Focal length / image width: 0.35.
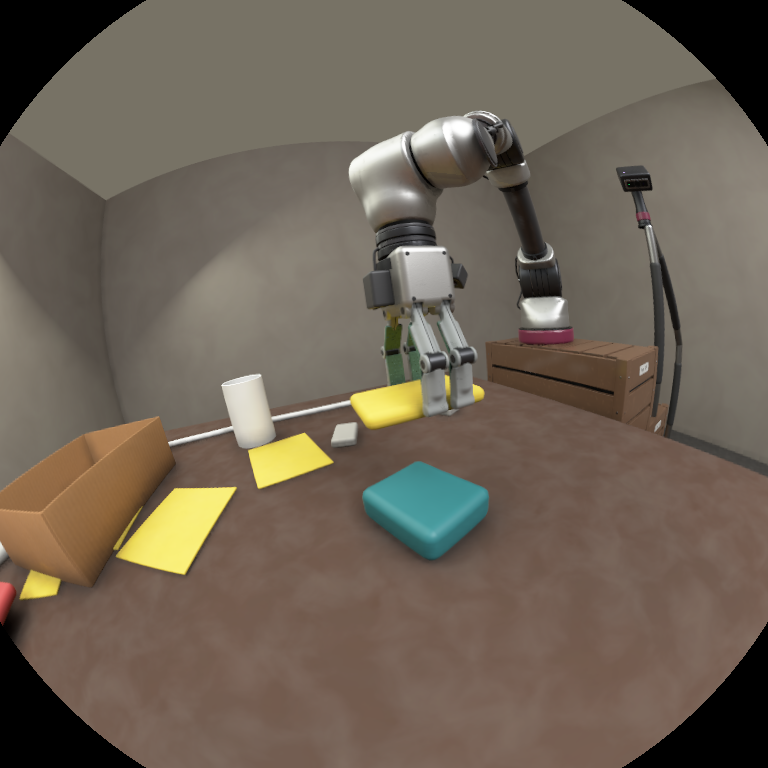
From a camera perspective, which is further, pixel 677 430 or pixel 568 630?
pixel 677 430

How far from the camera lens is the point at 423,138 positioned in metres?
0.175

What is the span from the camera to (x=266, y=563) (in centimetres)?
23.7

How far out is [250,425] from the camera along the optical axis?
0.551m

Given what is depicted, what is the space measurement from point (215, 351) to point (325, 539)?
6.596 feet

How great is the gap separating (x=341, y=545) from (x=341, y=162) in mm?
2596

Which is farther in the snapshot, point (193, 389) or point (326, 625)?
point (193, 389)

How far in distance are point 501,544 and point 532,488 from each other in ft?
0.355

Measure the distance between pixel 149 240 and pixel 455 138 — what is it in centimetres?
254.9

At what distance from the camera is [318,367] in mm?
2083

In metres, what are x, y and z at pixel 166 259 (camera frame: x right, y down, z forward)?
(-1.736, -0.994, 1.523)

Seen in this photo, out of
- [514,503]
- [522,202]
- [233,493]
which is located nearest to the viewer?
[514,503]

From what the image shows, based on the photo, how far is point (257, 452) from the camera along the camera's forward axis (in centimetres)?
52.2

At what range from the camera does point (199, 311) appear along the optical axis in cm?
171.0

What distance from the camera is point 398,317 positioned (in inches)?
11.71

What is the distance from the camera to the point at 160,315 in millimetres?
1600

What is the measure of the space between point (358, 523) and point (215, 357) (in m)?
2.012

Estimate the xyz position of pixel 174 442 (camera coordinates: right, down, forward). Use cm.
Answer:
(-58.6, 16.4, 59.3)

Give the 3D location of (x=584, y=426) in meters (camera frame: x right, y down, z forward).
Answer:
(0.385, 0.082, 0.420)

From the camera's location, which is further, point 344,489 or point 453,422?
point 453,422

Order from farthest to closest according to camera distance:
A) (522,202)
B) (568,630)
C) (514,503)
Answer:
(522,202), (514,503), (568,630)

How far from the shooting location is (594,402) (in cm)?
48.8

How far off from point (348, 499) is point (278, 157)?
100.95 inches
